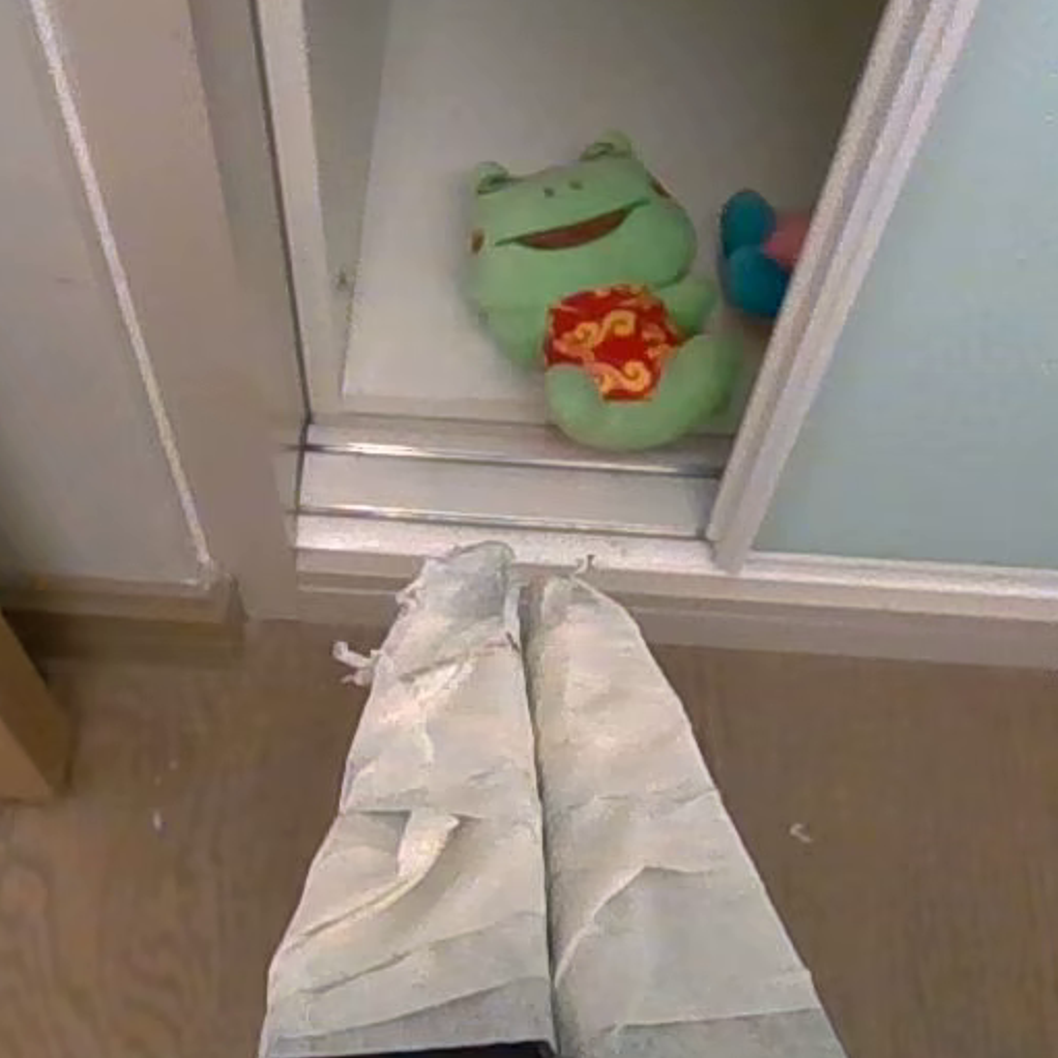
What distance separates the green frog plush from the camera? 718 mm
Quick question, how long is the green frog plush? 168 mm
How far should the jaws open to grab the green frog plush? 115 mm
